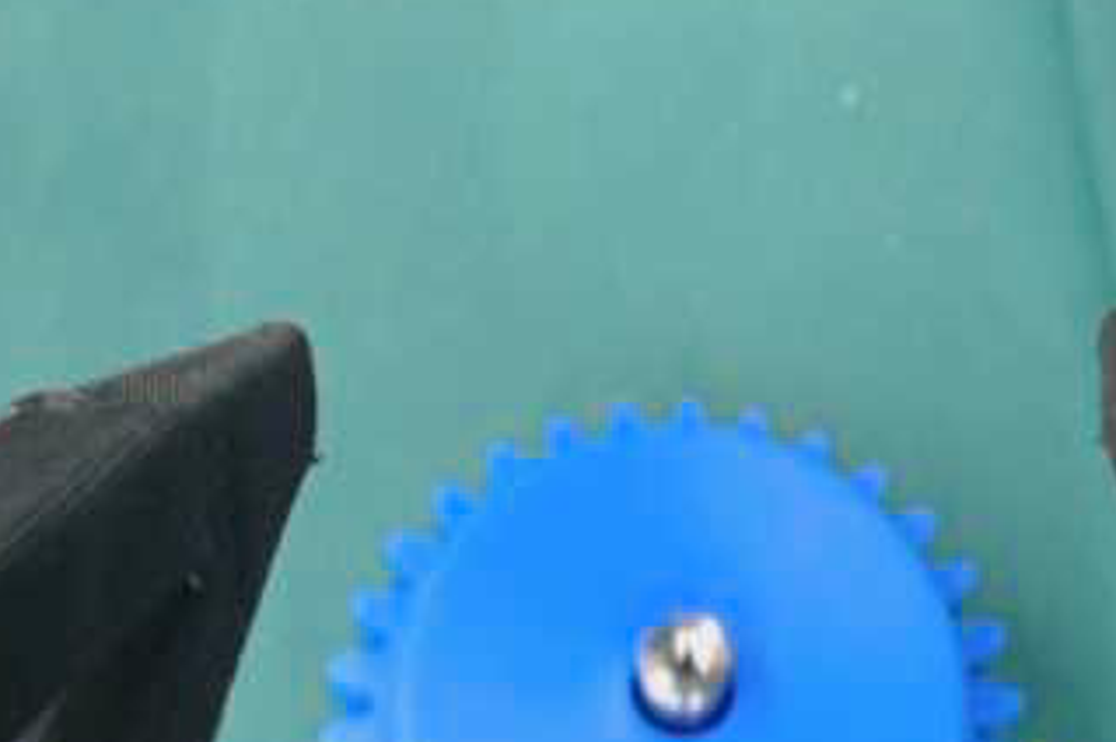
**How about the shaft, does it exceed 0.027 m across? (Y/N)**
N

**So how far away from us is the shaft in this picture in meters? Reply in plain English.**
Its depth is about 0.280 m.

